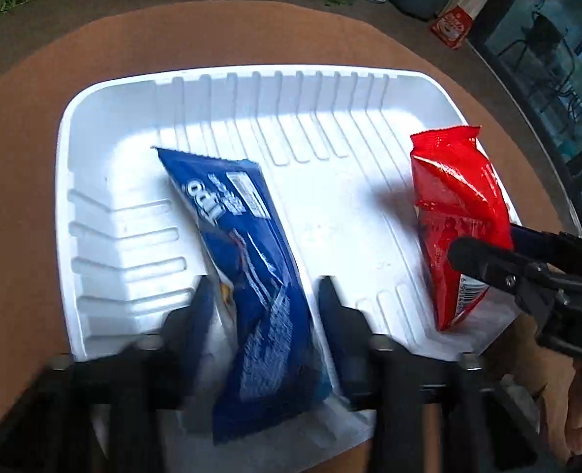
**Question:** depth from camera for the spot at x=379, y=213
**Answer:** 191 mm

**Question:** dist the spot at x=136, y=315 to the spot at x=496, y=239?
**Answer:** 183 mm

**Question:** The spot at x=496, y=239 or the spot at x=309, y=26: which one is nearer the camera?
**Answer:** The spot at x=496, y=239

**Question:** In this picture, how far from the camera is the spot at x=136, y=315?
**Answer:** 127 mm

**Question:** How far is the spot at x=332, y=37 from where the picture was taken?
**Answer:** 301 mm

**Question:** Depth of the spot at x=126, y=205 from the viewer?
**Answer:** 144 mm

